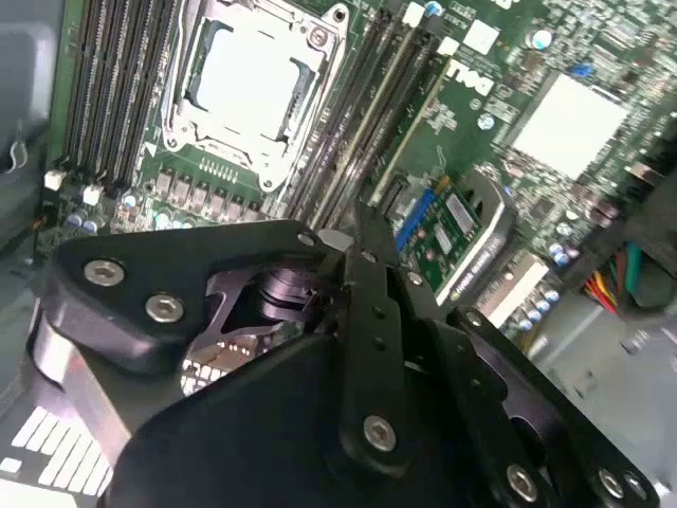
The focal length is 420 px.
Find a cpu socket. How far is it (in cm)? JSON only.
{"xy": [257, 62], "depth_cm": 20.2}
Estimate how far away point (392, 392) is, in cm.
7.3
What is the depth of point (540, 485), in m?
0.07
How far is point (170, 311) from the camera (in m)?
0.07
